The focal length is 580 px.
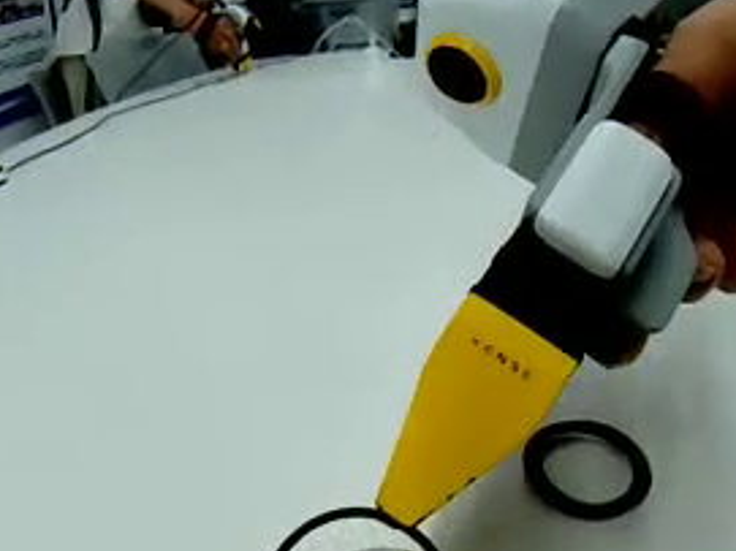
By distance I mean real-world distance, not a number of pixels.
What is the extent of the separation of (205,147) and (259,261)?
1.123ft

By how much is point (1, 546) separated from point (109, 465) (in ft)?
0.184

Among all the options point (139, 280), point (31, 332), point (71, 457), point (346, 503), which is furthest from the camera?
point (139, 280)

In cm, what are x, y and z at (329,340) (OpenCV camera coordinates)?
(-1.8, 3.1, 27.0)

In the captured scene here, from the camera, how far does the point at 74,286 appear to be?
35.3cm

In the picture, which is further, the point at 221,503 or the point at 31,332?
the point at 31,332

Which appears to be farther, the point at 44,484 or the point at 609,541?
the point at 44,484

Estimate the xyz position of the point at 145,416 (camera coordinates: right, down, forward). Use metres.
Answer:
(-0.096, 0.058, 0.229)

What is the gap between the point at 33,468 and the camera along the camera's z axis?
0.666 ft

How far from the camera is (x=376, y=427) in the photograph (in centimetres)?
21.6

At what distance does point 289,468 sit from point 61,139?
91.6cm

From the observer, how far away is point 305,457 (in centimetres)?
20.3

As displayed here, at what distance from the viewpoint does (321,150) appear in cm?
57.4

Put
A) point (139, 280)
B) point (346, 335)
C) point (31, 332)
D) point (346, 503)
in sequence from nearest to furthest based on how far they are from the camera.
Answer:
point (346, 503), point (346, 335), point (31, 332), point (139, 280)

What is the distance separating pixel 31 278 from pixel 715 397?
43.7cm

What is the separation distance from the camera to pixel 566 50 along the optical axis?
0.482 ft

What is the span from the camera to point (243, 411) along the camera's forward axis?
228mm

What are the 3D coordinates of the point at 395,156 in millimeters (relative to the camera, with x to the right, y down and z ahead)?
(25, -114, 538)

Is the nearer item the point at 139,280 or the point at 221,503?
the point at 221,503

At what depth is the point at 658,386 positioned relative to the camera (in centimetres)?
22.8

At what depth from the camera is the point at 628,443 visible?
0.640ft

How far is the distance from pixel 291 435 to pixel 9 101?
2.479 m

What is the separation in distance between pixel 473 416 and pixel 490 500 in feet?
0.281
